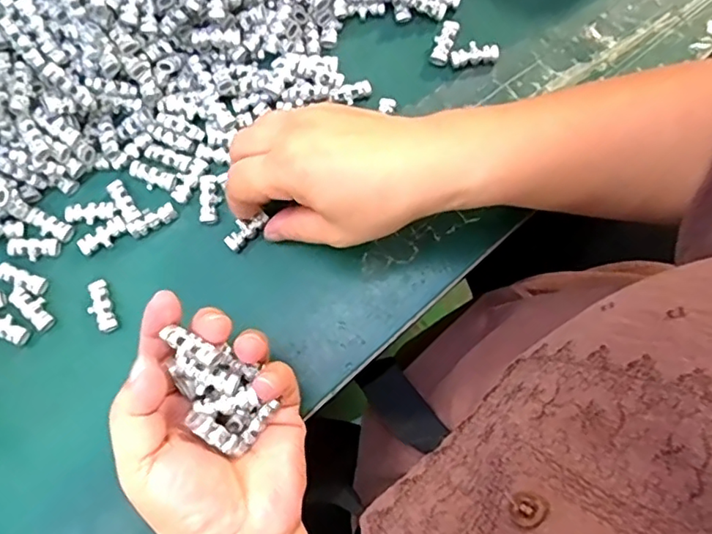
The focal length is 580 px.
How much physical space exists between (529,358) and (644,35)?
25.2 centimetres

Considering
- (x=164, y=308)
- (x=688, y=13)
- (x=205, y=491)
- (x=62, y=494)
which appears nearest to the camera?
(x=205, y=491)

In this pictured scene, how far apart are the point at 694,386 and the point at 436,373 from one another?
22.5 centimetres

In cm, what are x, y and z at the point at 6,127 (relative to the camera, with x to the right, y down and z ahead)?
(-20.5, -8.2, 33.1)

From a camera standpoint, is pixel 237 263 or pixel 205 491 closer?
pixel 205 491

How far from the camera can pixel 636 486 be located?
0.19 meters

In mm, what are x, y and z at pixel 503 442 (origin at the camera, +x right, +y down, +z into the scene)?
(57, 69, 228)

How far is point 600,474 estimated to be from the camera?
20.1 centimetres

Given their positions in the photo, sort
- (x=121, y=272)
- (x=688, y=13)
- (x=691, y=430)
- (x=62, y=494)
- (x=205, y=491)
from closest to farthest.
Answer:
1. (x=691, y=430)
2. (x=205, y=491)
3. (x=62, y=494)
4. (x=121, y=272)
5. (x=688, y=13)

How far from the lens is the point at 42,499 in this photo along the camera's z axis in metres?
0.31

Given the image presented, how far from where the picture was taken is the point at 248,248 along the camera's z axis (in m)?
0.34

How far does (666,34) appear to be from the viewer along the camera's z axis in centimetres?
38.6

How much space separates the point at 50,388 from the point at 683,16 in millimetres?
459

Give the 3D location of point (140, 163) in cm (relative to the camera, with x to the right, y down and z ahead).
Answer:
(-13.5, -6.4, 35.5)

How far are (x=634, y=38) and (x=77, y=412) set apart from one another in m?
0.42

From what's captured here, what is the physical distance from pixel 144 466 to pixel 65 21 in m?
0.26

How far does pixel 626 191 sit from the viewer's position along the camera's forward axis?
0.994 ft

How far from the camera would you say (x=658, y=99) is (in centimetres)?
29.2

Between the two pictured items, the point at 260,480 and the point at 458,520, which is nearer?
the point at 458,520

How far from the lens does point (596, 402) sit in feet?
0.70

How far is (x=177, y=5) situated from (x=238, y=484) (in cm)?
28.1

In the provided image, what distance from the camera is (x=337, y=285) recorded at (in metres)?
0.34

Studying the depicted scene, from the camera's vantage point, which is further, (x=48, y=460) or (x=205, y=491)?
(x=48, y=460)
